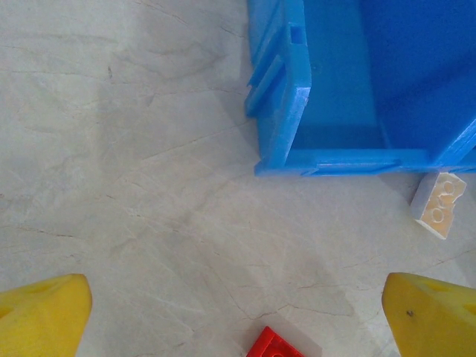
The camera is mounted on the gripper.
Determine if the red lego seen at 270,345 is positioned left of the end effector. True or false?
False
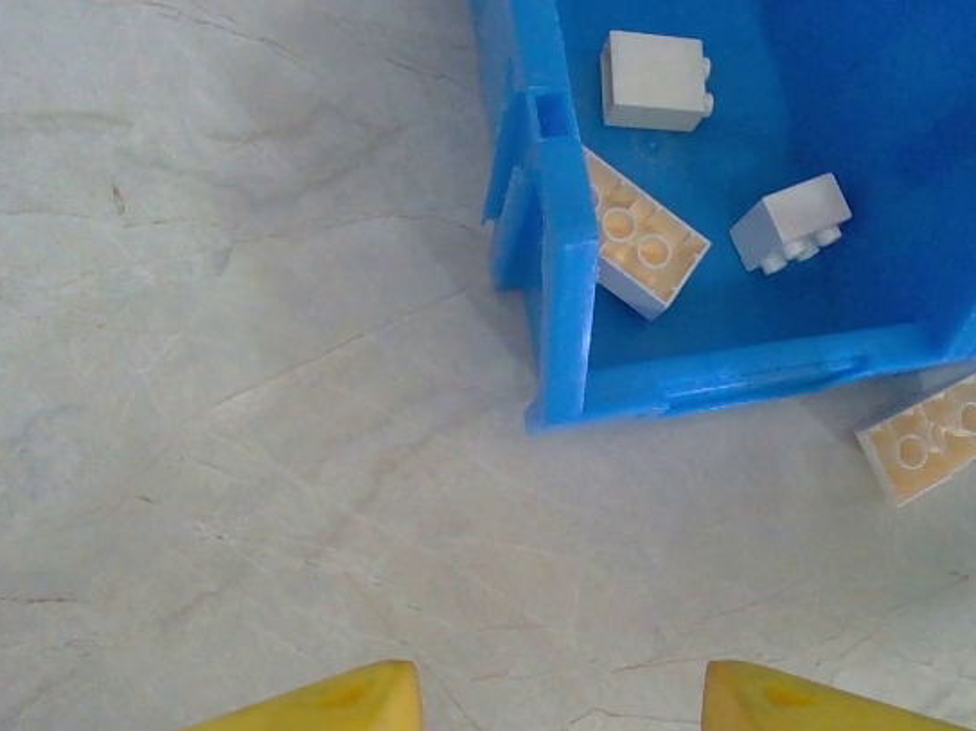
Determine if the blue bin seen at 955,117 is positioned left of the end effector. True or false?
False
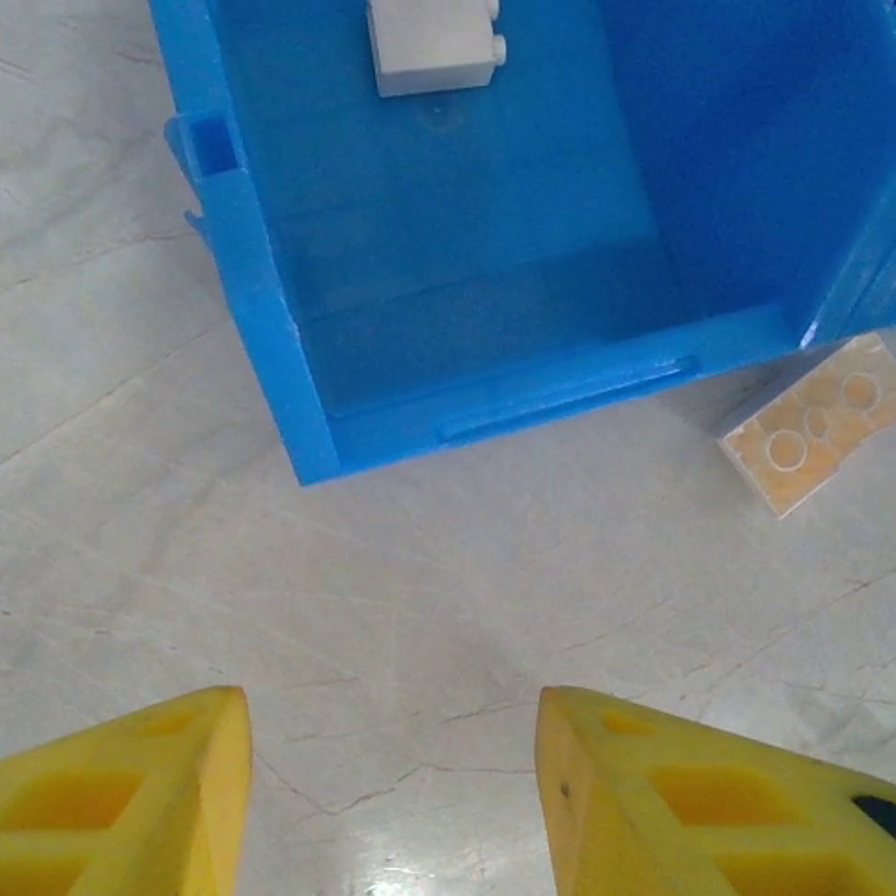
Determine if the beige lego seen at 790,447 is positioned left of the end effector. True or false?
False
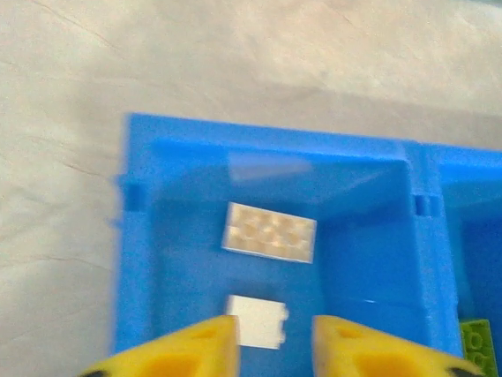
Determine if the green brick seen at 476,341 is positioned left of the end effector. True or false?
False
